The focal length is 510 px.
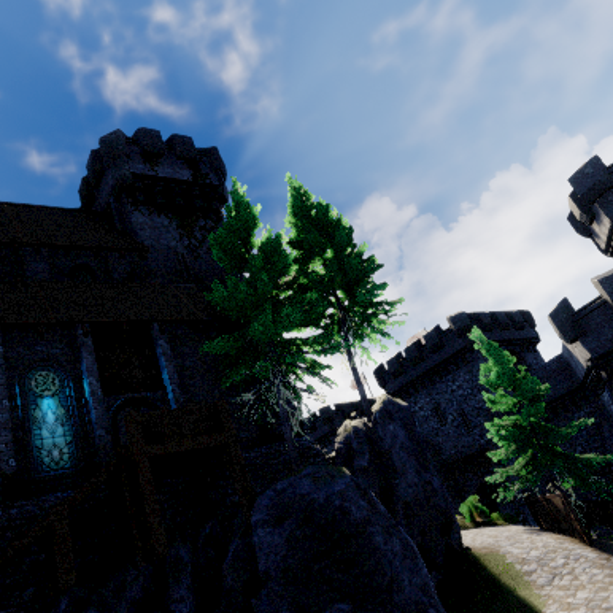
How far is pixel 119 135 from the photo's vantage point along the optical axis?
2819cm

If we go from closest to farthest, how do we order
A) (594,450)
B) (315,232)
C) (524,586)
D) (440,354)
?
(524,586)
(315,232)
(594,450)
(440,354)

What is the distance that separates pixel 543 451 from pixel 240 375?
18576 mm

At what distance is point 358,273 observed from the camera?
76.9 feet

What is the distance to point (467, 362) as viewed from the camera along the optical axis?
44383 millimetres

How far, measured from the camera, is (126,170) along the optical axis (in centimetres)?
2758

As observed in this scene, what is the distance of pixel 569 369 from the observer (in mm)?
39096

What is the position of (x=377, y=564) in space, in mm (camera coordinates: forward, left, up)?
(14035, -1872, -7105)

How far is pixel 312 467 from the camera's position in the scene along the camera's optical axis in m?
15.1

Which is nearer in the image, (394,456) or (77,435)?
(77,435)

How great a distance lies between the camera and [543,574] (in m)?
18.9

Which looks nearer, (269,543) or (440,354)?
(269,543)

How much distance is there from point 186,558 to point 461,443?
1374 inches

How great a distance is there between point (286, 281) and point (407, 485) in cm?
911

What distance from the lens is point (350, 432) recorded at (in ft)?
68.6

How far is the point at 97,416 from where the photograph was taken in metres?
16.4

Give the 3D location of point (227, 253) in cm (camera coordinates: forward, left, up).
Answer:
(2017, 323, 211)

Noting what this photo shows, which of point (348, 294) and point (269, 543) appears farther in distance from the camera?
point (348, 294)

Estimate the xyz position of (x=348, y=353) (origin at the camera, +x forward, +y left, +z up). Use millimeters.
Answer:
(22685, -1733, -2097)

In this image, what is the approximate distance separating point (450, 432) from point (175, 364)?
107 ft

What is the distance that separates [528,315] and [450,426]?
13.8 metres

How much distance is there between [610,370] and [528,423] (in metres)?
5.36

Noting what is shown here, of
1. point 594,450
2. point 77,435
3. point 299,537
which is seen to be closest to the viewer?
point 299,537
